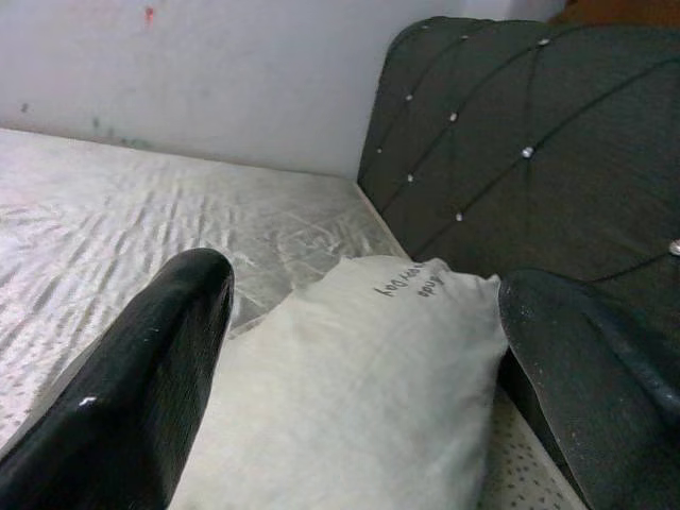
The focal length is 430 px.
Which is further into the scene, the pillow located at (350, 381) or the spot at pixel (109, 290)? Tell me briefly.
It's the spot at pixel (109, 290).
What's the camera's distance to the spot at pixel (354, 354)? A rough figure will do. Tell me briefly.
Its depth is about 45 centimetres.
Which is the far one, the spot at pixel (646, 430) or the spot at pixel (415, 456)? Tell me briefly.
That's the spot at pixel (415, 456).
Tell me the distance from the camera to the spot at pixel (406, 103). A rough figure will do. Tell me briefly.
It's about 111 centimetres away.
